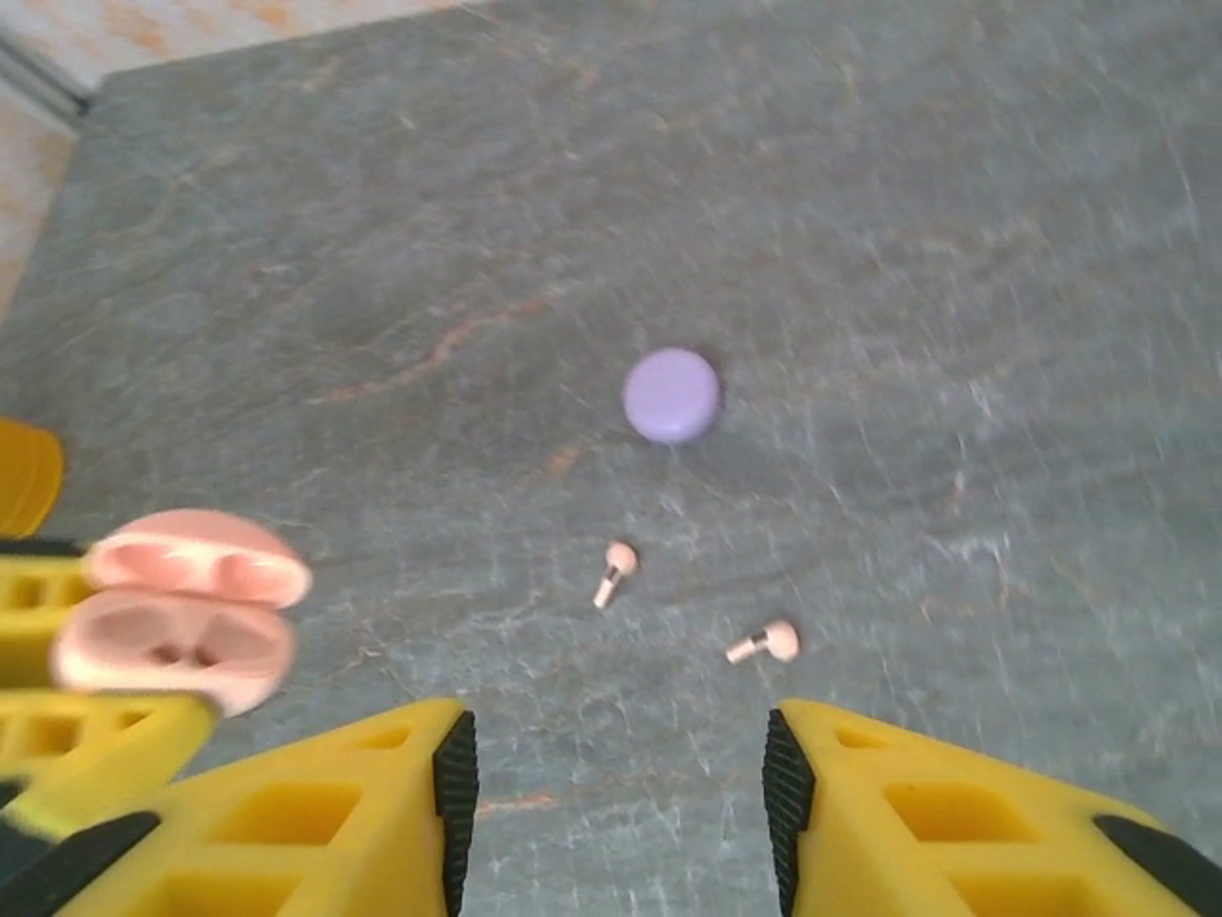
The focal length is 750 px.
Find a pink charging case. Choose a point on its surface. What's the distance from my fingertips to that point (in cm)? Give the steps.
Where the fingertips would meet: at (621, 733), depth ≈ 9.3 cm
Pink charging case: at (193, 583), depth ≈ 18.2 cm
Forward = object depth - fingertip depth = 18.2 - 9.3 = 8.9 cm
Right of the fingertips ≈ -10.5 cm
Down from the fingertips ≈ -0.3 cm
Distance = sqrt(forward^2 + right^2 + down^2) = sqrt(8.9^2 + (-10.5)^2 + (-0.3)^2) = 13.8 cm
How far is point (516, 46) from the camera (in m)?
0.51
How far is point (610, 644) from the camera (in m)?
0.36
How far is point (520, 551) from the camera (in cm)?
39.5
